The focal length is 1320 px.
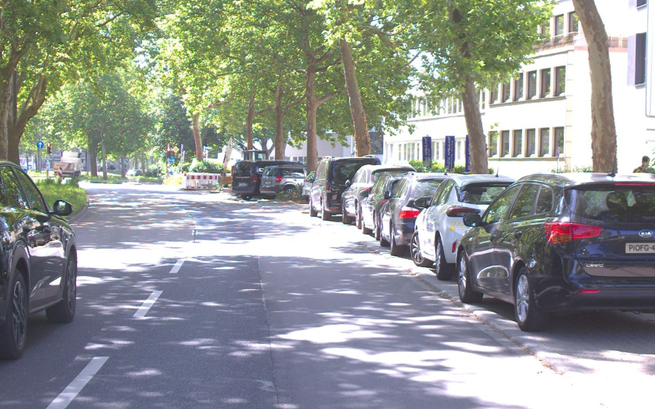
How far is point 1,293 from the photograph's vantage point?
9730 mm

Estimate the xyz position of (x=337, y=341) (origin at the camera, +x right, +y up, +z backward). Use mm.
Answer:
(84, -1182, -11409)

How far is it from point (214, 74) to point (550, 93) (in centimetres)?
1742

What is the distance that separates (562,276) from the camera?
11.6m

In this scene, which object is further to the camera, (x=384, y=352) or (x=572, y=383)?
(x=384, y=352)

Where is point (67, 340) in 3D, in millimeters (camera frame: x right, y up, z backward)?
(-2276, -1182, -11540)

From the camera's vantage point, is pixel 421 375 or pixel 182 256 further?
pixel 182 256

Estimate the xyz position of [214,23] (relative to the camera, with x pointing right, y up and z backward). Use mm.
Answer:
(-5088, 8136, -59380)

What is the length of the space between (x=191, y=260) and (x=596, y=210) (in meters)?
11.8

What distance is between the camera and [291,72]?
6908cm

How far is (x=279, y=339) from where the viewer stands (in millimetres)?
11667

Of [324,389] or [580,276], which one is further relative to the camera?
[580,276]

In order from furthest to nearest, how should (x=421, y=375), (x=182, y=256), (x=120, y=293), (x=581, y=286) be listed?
(x=182, y=256)
(x=120, y=293)
(x=581, y=286)
(x=421, y=375)

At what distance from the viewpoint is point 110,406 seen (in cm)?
834

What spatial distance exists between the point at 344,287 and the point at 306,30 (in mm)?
40186

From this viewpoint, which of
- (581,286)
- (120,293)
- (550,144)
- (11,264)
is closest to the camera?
(11,264)

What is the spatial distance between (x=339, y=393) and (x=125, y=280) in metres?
9.79

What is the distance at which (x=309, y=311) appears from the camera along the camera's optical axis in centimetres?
1411

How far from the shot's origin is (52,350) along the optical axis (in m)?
10.8

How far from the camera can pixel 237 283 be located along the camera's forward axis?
690 inches

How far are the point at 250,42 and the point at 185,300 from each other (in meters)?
50.0

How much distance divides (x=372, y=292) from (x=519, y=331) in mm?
4363

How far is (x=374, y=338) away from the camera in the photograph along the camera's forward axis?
1168cm
